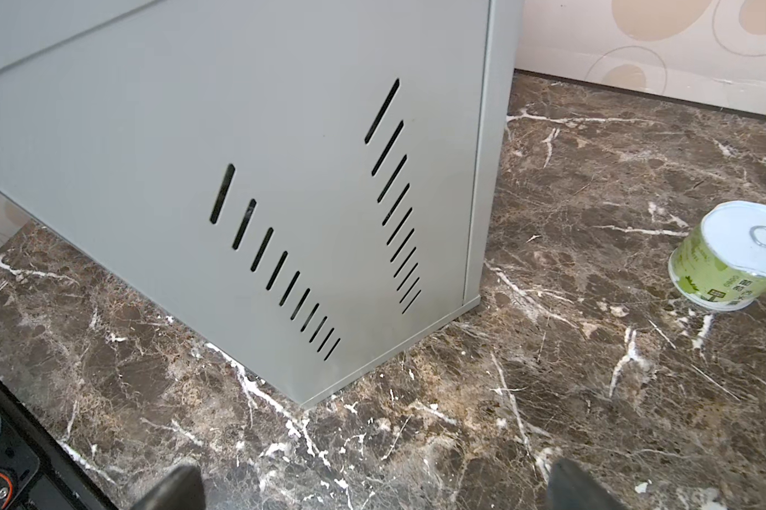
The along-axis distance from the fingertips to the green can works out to 22.8 cm.
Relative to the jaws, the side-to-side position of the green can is 32.3 cm to the right.
